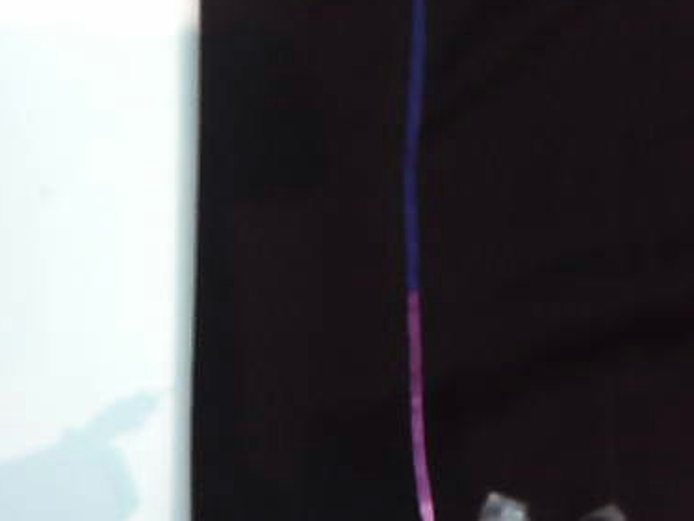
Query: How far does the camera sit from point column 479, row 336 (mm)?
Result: Around 167 millimeters.
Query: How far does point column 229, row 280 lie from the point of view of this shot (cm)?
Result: Roughly 14.4 centimeters.
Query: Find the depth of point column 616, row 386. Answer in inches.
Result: Somewhere near 7.2 inches.
